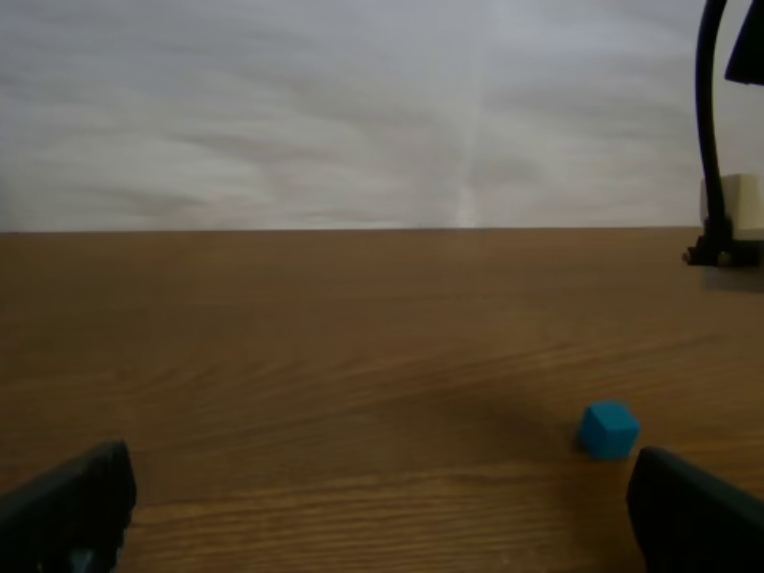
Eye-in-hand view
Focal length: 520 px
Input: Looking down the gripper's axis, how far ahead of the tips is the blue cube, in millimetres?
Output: 196 millimeters.
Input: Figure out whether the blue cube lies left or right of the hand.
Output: Right.
